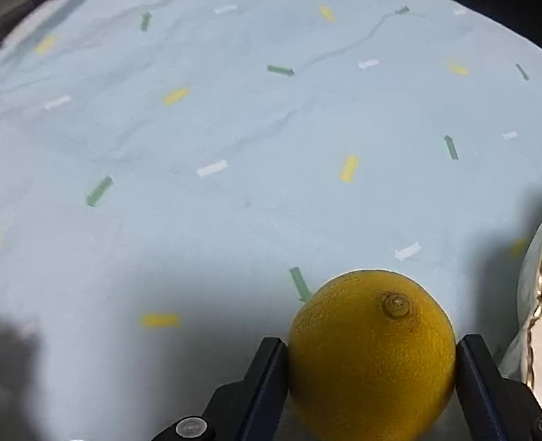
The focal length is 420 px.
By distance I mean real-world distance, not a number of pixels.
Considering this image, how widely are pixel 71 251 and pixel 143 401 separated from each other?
0.222 ft

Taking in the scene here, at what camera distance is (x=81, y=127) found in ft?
0.629

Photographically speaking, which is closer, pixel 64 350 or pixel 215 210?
pixel 64 350

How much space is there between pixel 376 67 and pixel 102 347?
203 millimetres

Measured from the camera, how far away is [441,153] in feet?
0.687

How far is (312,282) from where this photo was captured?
173 millimetres

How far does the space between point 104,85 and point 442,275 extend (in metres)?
0.194

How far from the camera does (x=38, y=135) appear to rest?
18.7cm

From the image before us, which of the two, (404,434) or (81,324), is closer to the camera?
(404,434)

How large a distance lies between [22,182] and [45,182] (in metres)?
0.013

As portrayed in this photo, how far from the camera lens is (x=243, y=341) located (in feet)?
0.524

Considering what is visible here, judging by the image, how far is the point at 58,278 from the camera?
161 mm

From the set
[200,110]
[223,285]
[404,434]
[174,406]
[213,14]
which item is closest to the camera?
[404,434]

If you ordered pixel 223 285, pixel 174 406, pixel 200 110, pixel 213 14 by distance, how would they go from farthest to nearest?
pixel 213 14
pixel 200 110
pixel 223 285
pixel 174 406

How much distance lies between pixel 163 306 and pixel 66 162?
3.32 inches

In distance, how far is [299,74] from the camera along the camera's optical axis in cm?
22.2

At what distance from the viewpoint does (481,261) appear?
18.4cm

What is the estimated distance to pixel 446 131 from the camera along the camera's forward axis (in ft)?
0.711

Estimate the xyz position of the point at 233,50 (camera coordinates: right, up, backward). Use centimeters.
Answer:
(-2.4, 9.4, -22.4)

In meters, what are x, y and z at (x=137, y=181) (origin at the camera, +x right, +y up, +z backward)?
(-0.060, 0.017, -0.184)

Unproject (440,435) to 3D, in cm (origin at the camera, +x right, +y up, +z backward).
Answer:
(6.5, -8.8, -14.7)

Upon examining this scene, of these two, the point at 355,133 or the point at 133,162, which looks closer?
the point at 133,162

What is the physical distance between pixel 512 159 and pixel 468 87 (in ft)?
0.182
